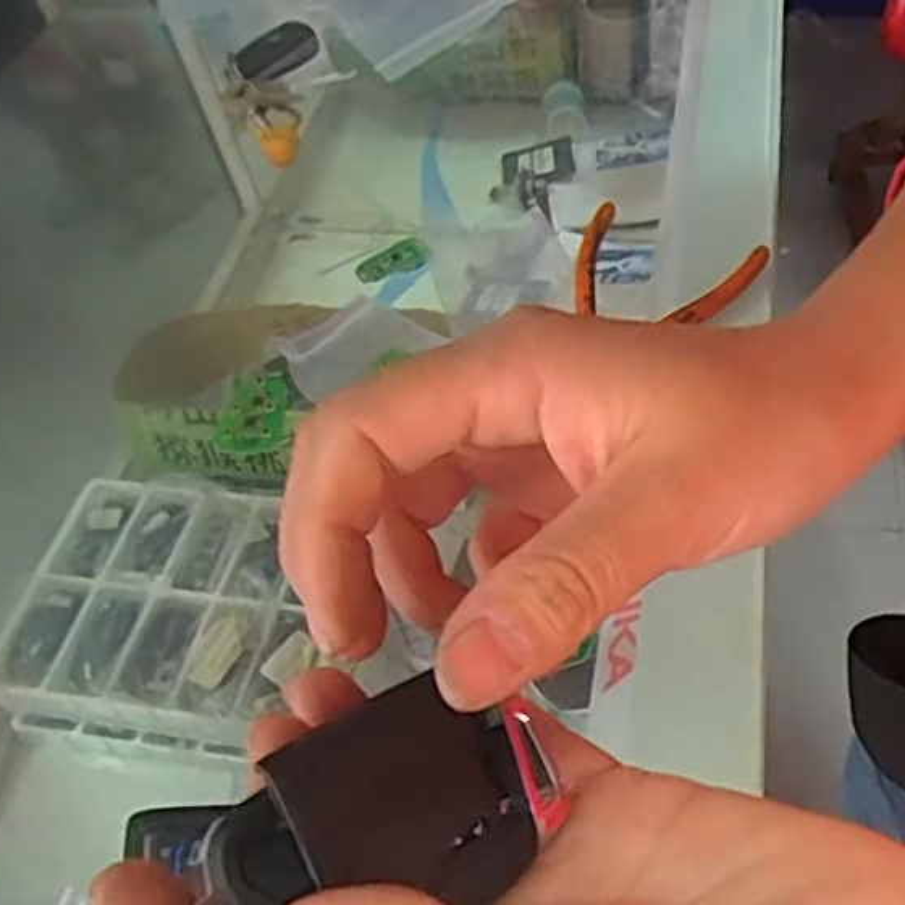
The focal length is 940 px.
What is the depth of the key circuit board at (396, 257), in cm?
49.5
